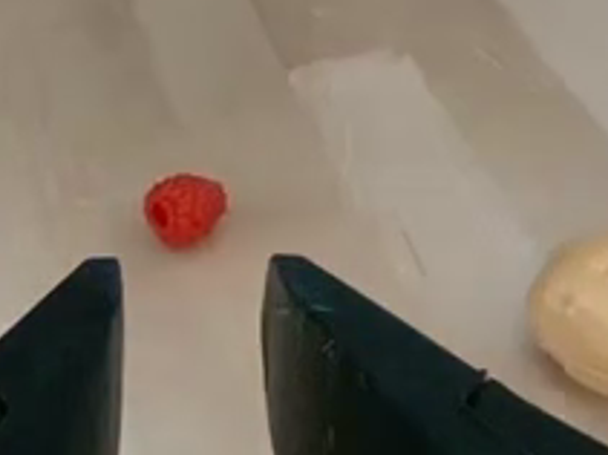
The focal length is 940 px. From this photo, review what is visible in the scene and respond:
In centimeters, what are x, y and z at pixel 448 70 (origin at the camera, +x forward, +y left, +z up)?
(36.3, -5.2, 5.9)

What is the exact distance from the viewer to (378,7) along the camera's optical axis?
1.271 feet

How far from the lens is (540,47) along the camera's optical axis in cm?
37.2

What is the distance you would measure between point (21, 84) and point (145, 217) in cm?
8.8

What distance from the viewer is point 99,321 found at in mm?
85

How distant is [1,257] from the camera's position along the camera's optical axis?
0.987 feet

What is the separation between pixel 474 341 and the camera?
11.38 inches

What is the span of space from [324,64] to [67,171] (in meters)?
0.108

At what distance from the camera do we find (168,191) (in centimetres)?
30.0

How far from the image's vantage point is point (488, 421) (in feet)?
0.238

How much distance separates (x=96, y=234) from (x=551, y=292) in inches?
5.51

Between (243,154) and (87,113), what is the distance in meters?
0.063

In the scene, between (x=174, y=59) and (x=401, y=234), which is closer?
(x=401, y=234)

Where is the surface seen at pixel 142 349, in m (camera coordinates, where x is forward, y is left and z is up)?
(0.282, 0.049, -0.037)

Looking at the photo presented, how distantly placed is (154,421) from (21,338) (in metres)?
0.194

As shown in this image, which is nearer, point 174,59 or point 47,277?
point 47,277

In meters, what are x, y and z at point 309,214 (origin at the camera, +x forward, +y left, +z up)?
(0.317, -0.001, 0.005)

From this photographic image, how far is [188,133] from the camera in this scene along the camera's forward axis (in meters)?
0.340

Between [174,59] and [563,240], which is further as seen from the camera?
[174,59]

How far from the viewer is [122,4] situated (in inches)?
15.29

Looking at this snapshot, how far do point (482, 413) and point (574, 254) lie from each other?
206mm
